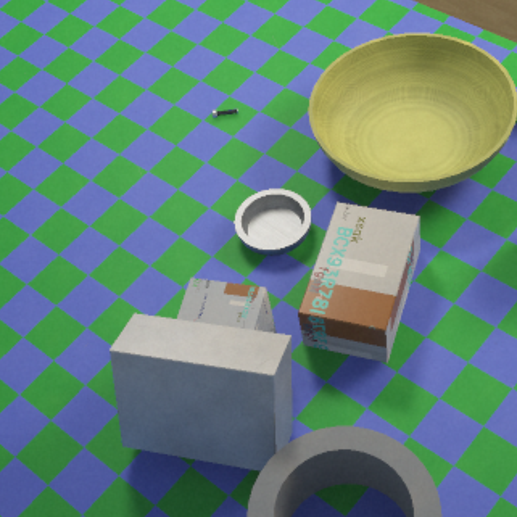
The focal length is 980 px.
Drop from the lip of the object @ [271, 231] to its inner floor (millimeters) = 12
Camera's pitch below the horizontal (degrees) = 53
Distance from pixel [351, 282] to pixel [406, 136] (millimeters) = 166
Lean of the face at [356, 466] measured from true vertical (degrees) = 0
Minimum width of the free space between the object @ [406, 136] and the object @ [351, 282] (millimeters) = 23
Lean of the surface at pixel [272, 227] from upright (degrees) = 90
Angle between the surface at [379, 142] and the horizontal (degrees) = 0
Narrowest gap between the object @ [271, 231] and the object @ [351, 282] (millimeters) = 21
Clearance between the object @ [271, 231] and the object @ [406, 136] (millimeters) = 33
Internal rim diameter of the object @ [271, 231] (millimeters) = 46
